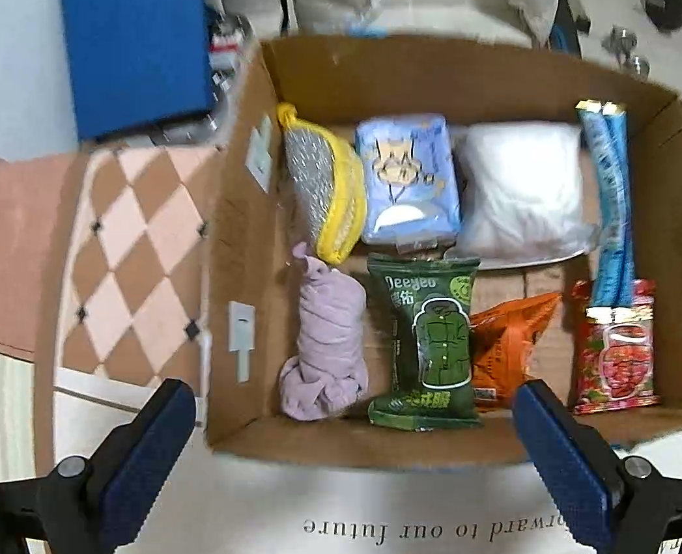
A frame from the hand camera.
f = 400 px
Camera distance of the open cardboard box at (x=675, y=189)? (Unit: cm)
23.3

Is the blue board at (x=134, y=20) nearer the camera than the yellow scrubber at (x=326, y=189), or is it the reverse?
yellow scrubber

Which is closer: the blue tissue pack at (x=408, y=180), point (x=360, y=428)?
point (x=360, y=428)

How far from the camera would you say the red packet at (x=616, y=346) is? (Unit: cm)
24.4

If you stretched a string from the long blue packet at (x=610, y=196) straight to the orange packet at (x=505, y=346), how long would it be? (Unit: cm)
13.9

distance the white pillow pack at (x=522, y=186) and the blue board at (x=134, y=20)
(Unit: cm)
70.5

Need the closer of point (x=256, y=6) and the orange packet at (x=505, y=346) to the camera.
orange packet at (x=505, y=346)

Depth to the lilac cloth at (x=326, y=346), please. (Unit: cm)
24.7

